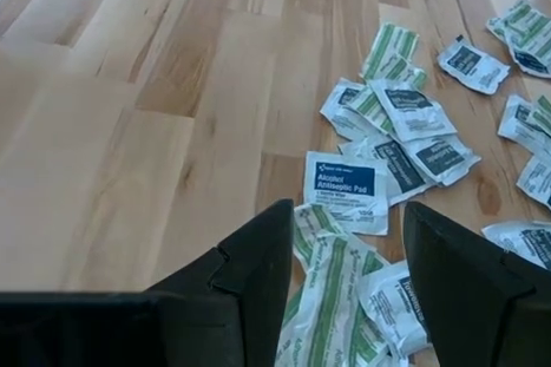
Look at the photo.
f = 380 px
Assuming x increases rightward, does the white antiseptic pad packet seen at (549, 182) have a smaller x-coordinate than the image's centre pixel?
A. yes
B. no
B
Of two statements, 'the white antiseptic pad packet seen at (549, 182) is left of the centre' and 'the white antiseptic pad packet seen at (549, 182) is right of the centre', which is false, the first or the second?
A. the first
B. the second
A
